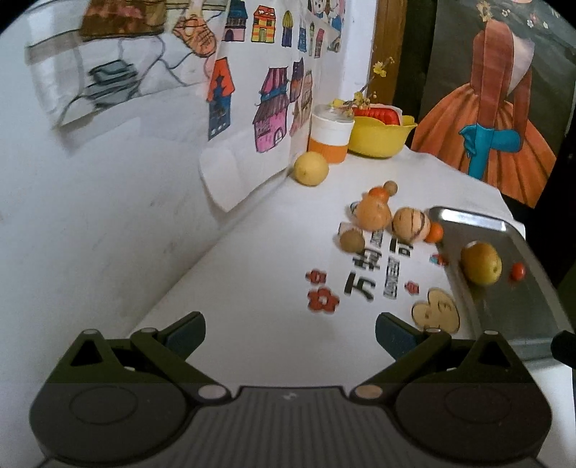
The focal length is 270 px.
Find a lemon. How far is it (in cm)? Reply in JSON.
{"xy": [310, 168], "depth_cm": 40.7}
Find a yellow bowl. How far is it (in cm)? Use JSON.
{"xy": [373, 138], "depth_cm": 51.8}
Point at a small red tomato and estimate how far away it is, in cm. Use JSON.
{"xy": [518, 270], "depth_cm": 28.5}
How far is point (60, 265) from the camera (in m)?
0.125
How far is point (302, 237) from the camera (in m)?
0.329
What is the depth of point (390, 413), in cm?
4.8
